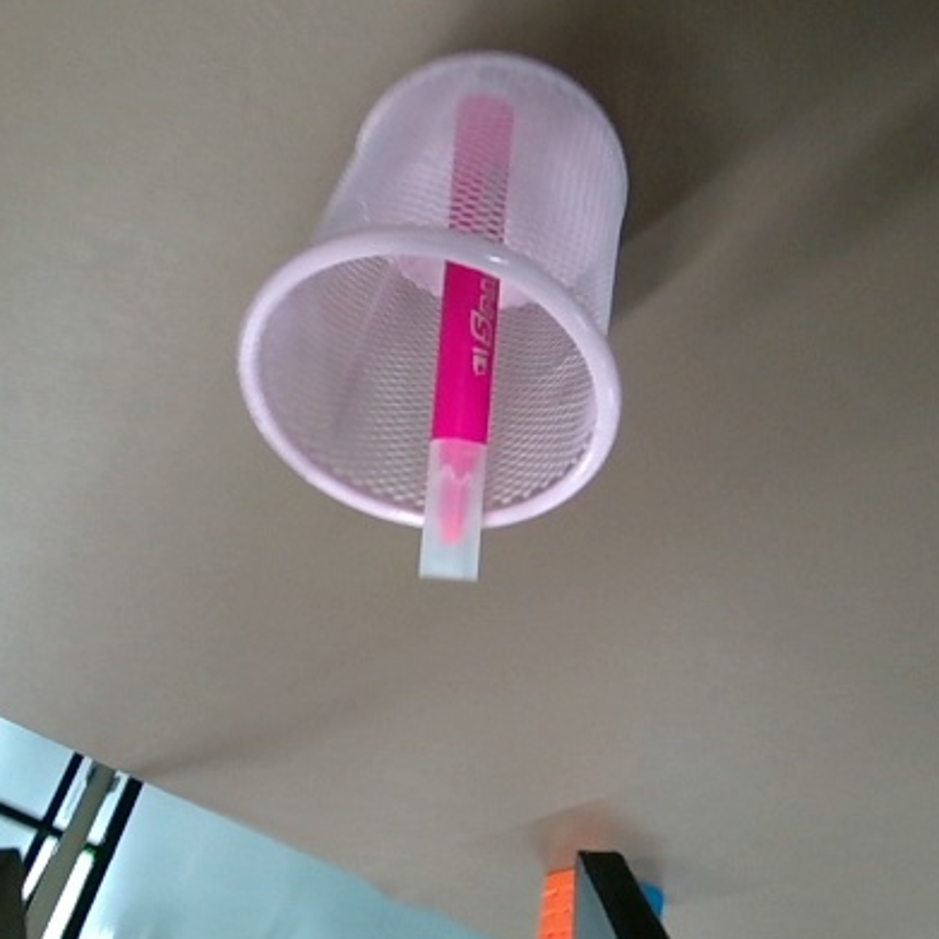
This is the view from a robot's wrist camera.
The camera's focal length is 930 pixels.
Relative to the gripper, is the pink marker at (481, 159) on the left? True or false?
false
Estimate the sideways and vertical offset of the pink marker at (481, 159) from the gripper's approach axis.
1.5 in right; 5.5 in up
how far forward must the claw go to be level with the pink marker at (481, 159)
approx. 2.5 in
